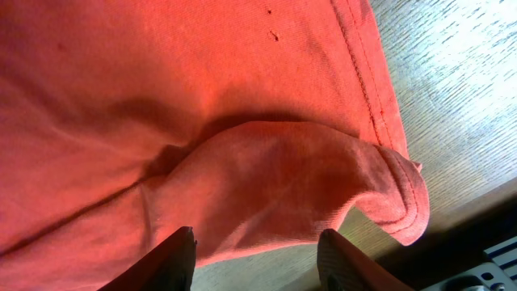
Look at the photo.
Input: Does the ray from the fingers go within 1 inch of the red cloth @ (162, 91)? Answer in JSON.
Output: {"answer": false}
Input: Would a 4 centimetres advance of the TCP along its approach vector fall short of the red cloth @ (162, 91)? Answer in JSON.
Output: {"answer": true}
